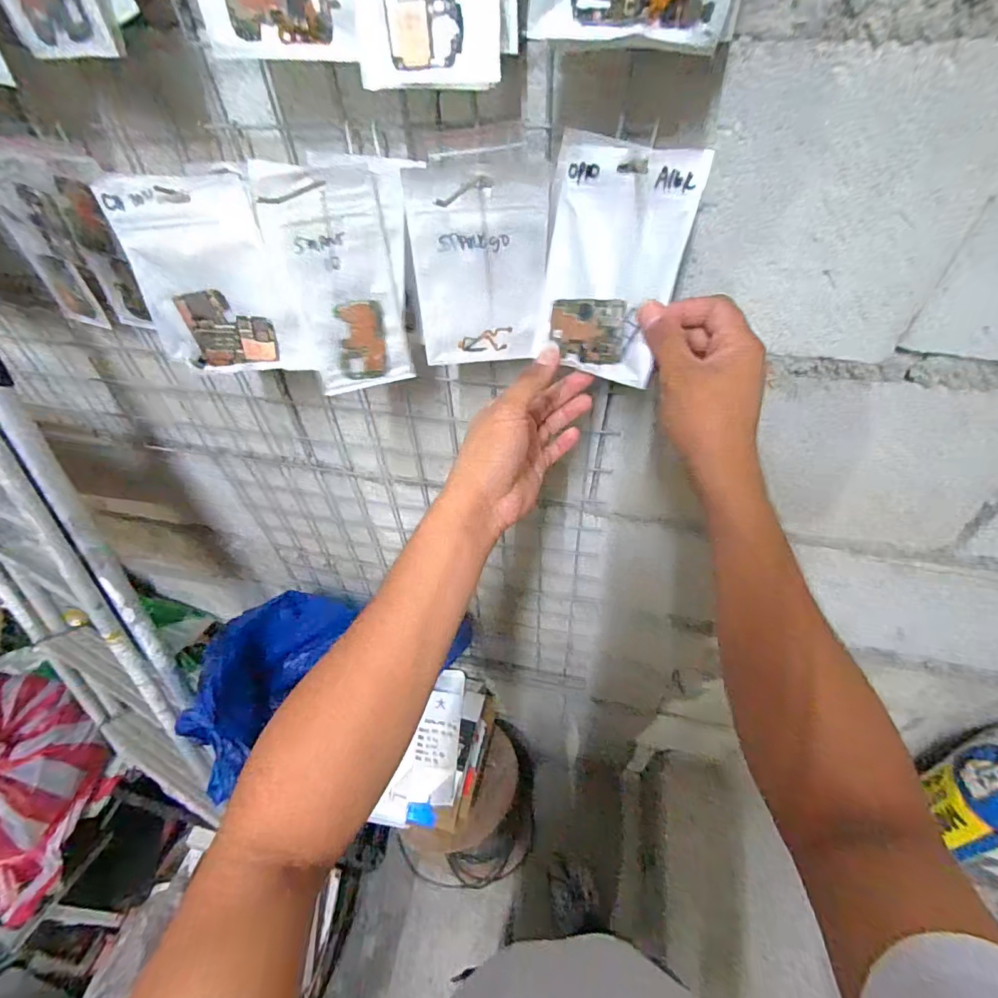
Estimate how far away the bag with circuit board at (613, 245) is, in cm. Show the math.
Edge pixels: (640, 145), (577, 369)
Physical size ≈ 17.6 cm
Size in pixels = √((640 - 577)² + (369 - 145)²) = 233 px
Focal length ≈ 480 px
Distance from the camera = focal length × physical size / size in pixels = 480 × 17.6 / 233 = 36.3 cm
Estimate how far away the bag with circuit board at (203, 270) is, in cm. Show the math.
Edge pixels: (93, 184), (315, 367)
Physical size ≈ 23.9 cm
Size in pixels = √((315 - 93)² + (367 - 184)²) = 288 px
Distance from the camera = focal length × physical size / size in pixels = 480 × 23.9 / 288 = 39.8 cm
